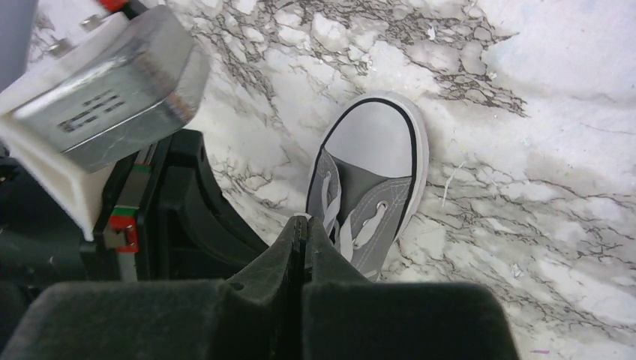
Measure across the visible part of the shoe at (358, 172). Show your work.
True size ~ 8.6 cm
Edges: (319, 150), (417, 205)
Apparent size = sqrt((417 - 319)**2 + (205 - 150)**2) = 112 px
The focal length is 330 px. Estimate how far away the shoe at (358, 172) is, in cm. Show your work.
Depth = focal length * true size / apparent size = 330 * 8.6 / 112 = 25.3 cm
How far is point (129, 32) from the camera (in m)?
0.09
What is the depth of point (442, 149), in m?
0.26
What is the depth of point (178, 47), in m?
0.10
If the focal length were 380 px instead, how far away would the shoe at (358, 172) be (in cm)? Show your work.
Depth = focal length * true size / apparent size = 380 * 8.6 / 112 = 29.2 cm
